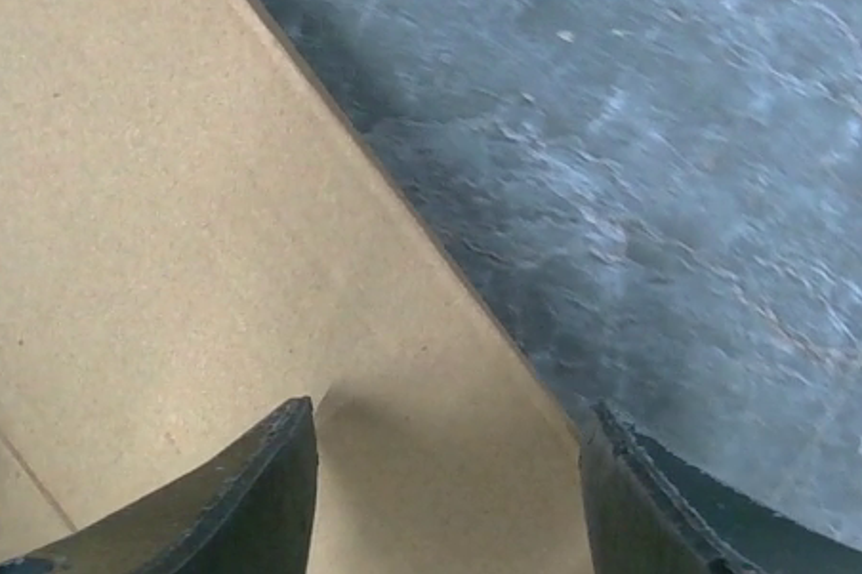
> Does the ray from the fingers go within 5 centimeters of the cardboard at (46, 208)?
No
